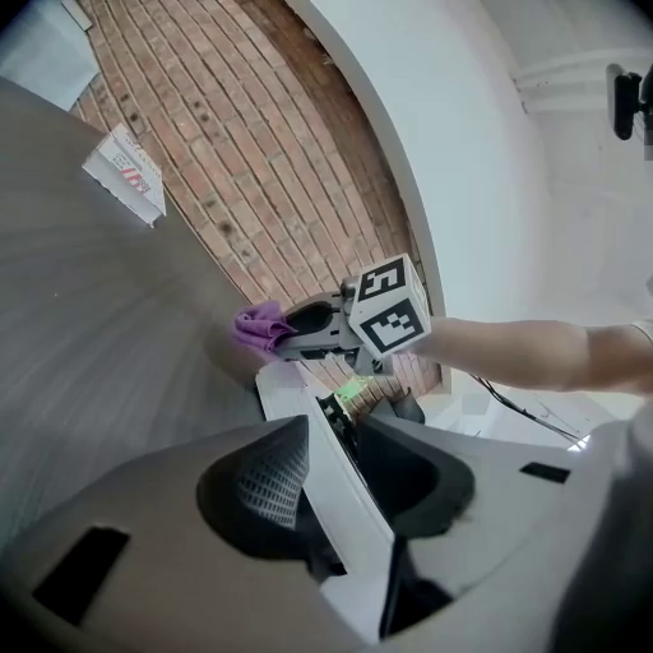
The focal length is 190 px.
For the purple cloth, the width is 64 millimeters.
